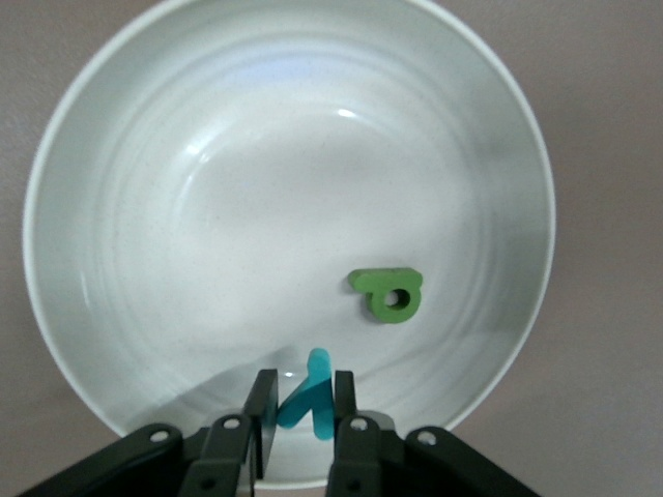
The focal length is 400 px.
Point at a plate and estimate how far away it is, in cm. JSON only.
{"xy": [247, 152], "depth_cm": 15.6}
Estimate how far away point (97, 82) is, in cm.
12.2
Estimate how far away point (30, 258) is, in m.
0.127
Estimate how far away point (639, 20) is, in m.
0.178
